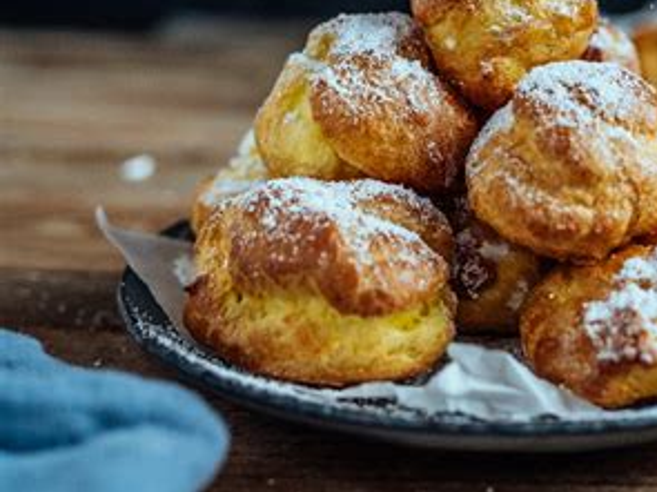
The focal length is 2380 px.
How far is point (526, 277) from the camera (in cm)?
65.4
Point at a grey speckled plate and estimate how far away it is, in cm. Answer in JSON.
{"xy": [453, 430], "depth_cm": 59.0}
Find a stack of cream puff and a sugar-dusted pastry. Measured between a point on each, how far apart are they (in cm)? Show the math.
Stack of cream puff: pixel (497, 194), depth ≈ 63.0 cm
Sugar-dusted pastry: pixel (319, 286), depth ≈ 61.3 cm
Difference in the image plane ≈ 5.1 cm
Depth difference = 63.0 - 61.3 = 1.7 cm
Straight-line distance = √(difference in the image plane² + depth difference²) = √(5.1² + 1.7²) = 5.4 cm
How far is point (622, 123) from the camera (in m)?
0.636
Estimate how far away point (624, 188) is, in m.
0.625
